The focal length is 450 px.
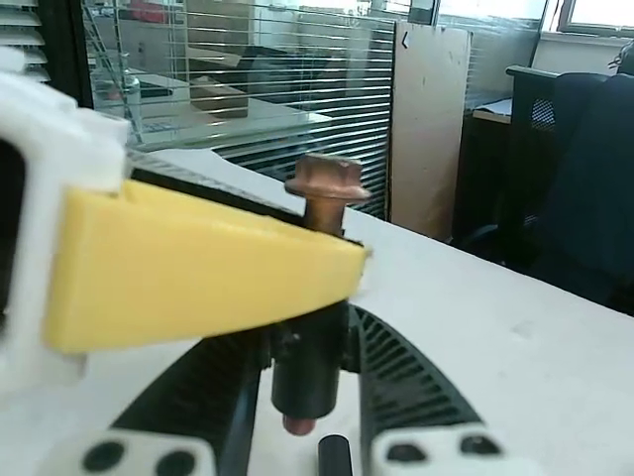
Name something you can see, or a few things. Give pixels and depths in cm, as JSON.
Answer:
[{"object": "black sleeve", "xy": [308, 382], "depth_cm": 12.7}, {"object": "held bolt", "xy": [327, 185], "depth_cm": 11.8}]

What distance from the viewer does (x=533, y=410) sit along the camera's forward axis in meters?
0.301

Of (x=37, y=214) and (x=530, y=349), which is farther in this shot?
(x=530, y=349)

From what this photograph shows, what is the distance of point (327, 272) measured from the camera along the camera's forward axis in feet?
0.365

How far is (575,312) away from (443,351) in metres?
0.155

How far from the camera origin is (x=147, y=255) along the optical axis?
7.4 centimetres

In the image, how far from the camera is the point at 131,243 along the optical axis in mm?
72

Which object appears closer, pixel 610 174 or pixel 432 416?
pixel 432 416

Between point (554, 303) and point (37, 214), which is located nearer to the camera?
point (37, 214)

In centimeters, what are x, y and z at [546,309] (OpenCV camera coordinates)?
(20.3, 6.6, 41.3)

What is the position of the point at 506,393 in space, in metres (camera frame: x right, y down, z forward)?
(0.126, 0.108, 0.313)

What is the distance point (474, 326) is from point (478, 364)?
0.047 metres

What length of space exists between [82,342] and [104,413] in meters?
0.238

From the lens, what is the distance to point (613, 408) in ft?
1.014

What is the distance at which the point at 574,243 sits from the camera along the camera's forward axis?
649mm

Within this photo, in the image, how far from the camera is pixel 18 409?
26.4 centimetres

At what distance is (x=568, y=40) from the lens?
2.387 m

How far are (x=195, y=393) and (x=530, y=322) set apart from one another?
0.365m
